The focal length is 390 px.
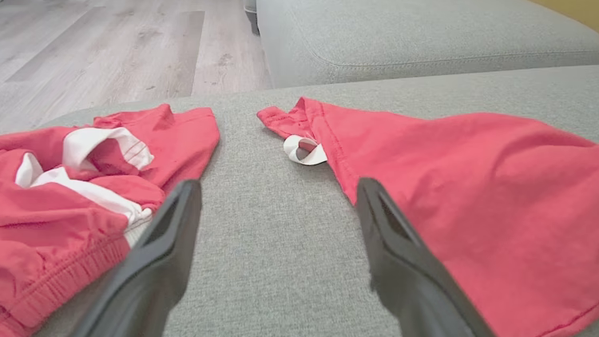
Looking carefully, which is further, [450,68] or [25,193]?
[450,68]

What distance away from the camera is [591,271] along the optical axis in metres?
0.193

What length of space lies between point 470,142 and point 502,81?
0.689 feet

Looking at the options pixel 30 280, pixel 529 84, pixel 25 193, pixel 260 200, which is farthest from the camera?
pixel 529 84

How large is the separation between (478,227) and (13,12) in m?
3.050

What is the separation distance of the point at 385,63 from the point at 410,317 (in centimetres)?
58.0

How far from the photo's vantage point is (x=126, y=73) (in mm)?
1458

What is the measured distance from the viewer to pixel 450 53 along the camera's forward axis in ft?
2.065

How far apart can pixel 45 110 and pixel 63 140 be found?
1.172m

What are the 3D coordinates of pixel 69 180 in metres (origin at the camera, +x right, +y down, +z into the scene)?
(-0.136, 0.007, 0.223)

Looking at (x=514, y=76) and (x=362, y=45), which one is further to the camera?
(x=362, y=45)

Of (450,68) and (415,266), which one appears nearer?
(415,266)

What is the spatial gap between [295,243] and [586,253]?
5.91 inches

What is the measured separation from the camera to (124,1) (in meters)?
2.468

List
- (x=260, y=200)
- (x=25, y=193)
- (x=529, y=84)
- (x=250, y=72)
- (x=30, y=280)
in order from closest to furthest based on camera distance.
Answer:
(x=30, y=280), (x=25, y=193), (x=260, y=200), (x=529, y=84), (x=250, y=72)

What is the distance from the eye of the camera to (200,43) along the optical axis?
1.736 m

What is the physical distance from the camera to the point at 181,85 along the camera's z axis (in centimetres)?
136.4

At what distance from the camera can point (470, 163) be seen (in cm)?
23.2

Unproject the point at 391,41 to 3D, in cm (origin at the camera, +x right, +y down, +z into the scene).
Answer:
(15.0, -20.6, 63.8)

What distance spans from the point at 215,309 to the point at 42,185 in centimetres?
12.0

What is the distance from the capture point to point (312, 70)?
0.650m

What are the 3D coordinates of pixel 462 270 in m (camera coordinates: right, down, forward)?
(0.087, 0.054, 0.212)

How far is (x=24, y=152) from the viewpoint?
0.783 feet
